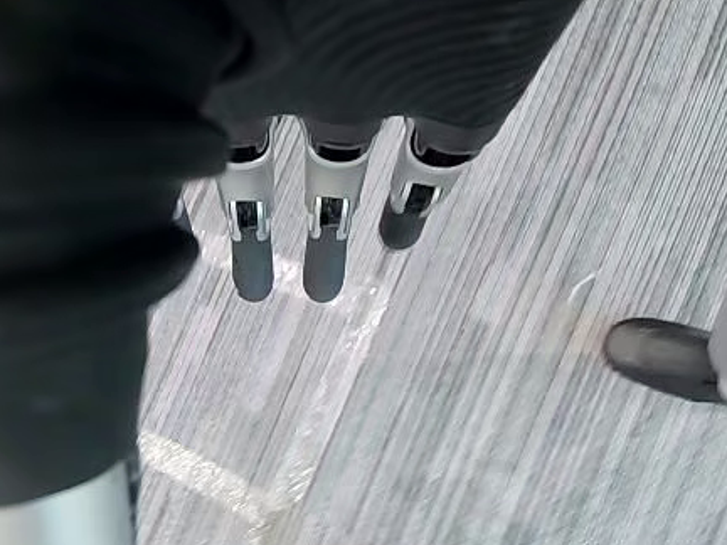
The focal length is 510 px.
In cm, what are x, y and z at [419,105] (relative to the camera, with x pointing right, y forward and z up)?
(0.9, 9.3, 2.8)

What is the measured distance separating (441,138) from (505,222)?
488 millimetres

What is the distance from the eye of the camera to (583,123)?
0.602 meters

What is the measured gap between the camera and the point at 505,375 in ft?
1.801

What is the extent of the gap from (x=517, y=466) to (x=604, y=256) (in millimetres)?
231

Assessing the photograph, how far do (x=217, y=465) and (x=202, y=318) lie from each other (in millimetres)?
178

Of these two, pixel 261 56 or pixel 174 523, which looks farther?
pixel 174 523

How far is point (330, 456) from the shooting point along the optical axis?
550mm

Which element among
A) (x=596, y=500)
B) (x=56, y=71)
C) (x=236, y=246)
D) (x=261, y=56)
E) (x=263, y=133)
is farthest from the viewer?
(x=596, y=500)

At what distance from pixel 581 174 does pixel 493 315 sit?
174mm

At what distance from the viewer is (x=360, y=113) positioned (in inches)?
3.62

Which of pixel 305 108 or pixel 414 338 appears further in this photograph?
pixel 414 338

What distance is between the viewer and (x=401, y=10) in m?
0.070

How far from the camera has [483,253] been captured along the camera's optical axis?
583mm

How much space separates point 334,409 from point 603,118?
422 millimetres

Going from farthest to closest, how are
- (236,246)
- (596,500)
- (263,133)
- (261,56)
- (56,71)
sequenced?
1. (596,500)
2. (236,246)
3. (263,133)
4. (261,56)
5. (56,71)

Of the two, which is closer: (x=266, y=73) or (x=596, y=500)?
(x=266, y=73)

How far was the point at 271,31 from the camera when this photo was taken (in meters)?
0.064

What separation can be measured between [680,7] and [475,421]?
486 mm

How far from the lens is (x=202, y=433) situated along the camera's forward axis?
0.577m

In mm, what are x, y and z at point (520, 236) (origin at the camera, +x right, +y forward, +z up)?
(164, 581, 37)

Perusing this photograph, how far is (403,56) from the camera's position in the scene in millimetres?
79

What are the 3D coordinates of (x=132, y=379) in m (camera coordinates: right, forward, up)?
(-0.028, 0.059, -0.013)
